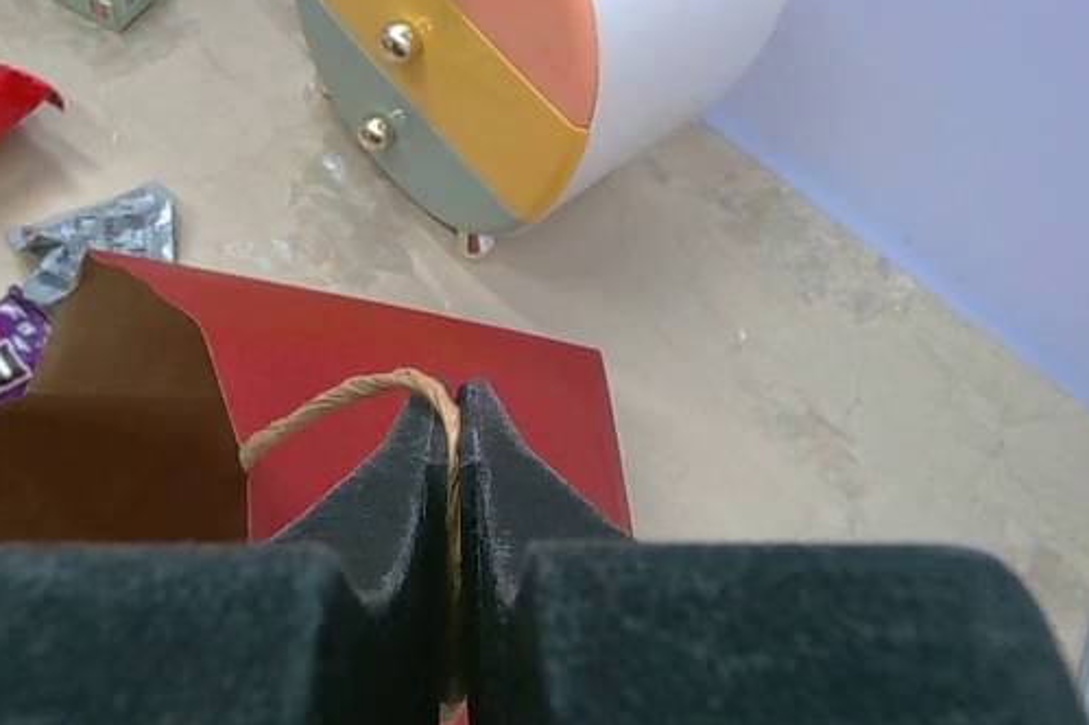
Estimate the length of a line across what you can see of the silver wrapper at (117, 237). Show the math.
Physical size: about 8.0 cm
Endpoints: (35, 265), (174, 219)
Apparent size = sqrt((174 - 35)^2 + (265 - 219)^2) = 146 px
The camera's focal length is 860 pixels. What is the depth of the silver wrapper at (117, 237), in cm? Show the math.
Distance from the camera = focal length * physical size / apparent size = 860 * 8.0 / 146 = 47.1 cm
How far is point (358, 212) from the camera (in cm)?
55.6
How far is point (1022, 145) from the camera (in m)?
0.550
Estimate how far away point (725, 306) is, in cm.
59.2
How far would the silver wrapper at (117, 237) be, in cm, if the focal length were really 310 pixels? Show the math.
Distance from the camera = focal length * physical size / apparent size = 310 * 8.0 / 146 = 17.0 cm
